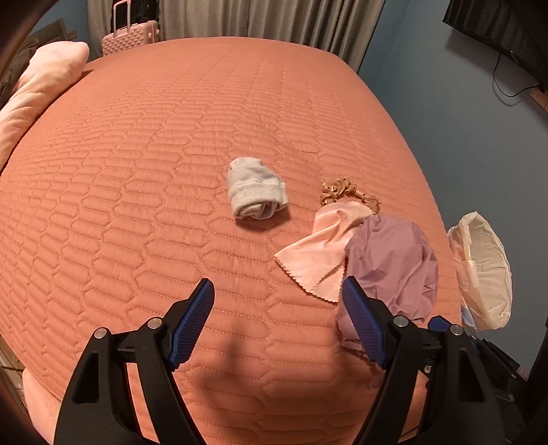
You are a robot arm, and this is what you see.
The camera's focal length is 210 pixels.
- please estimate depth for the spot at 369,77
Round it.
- around 125 centimetres
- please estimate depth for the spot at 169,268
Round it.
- around 18 centimetres
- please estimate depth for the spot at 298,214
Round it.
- around 23 centimetres
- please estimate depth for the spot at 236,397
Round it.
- around 13 centimetres
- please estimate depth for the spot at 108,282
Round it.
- around 15 centimetres
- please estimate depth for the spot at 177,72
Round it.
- around 41 centimetres
